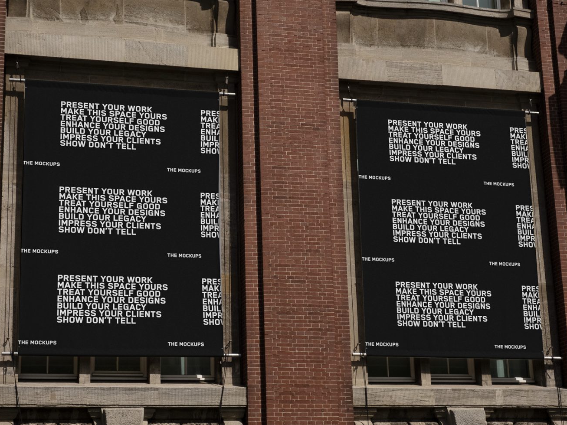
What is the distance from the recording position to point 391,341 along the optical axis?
19452mm

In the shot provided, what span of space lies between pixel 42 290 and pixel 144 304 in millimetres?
1884

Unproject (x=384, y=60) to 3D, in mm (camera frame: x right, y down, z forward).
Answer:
(2170, -3287, 21108)

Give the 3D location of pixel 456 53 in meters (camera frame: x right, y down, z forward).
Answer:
(3.84, -3.52, 21.76)

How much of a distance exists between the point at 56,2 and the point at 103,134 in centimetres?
290

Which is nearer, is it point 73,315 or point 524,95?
point 73,315

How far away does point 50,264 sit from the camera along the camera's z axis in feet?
59.4

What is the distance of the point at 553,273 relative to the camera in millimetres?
21122

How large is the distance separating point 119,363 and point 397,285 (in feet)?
18.9

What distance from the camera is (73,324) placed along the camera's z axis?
1800cm

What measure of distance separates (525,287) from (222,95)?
7.55 meters

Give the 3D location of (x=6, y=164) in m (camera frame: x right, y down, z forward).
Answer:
(-5.27, -0.91, 18.66)

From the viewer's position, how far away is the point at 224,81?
66.4ft

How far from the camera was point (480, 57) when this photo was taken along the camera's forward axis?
2189 centimetres

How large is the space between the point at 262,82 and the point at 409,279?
16.5ft

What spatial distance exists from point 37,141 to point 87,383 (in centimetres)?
468

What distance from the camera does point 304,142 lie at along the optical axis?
19875mm

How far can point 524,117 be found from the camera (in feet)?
71.7

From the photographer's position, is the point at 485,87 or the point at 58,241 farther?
the point at 485,87

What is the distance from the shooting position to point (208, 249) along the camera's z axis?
19219 millimetres
